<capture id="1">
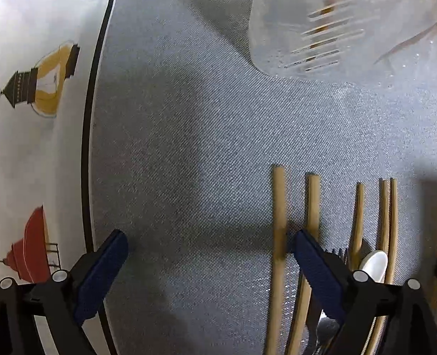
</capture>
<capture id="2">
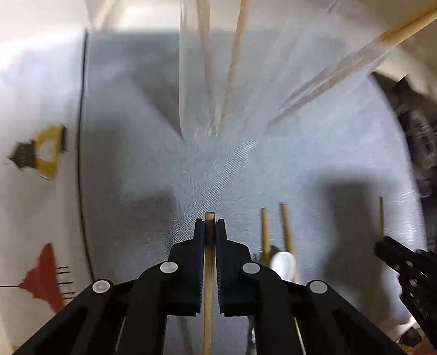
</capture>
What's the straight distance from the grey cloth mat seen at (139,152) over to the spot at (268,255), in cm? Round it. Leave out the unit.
16

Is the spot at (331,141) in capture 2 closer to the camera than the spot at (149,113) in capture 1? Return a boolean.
false

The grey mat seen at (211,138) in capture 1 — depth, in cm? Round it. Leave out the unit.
12

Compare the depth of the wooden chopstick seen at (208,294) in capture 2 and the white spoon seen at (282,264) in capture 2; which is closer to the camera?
wooden chopstick

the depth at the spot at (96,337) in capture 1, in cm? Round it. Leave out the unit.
10

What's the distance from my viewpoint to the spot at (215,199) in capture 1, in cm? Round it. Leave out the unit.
12

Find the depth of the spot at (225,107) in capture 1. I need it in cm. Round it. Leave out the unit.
12

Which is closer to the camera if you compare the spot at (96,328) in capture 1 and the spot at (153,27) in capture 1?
spot at (96,328) in capture 1

